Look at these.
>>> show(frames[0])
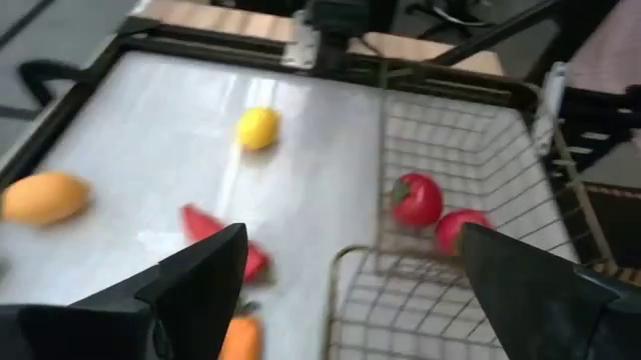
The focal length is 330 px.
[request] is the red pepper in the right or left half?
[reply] left
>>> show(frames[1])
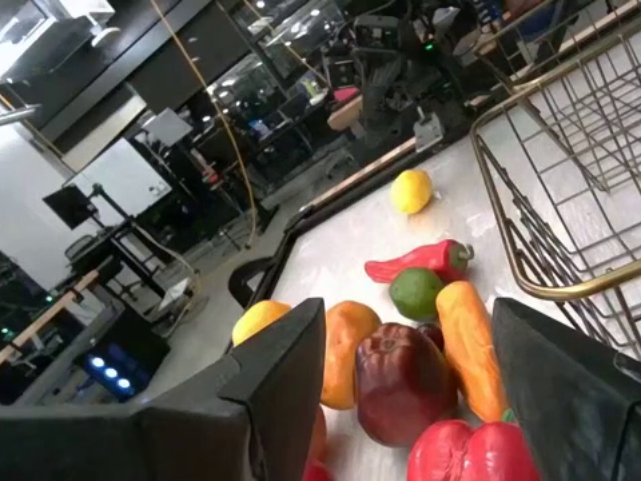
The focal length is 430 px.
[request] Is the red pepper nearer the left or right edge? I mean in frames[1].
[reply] right
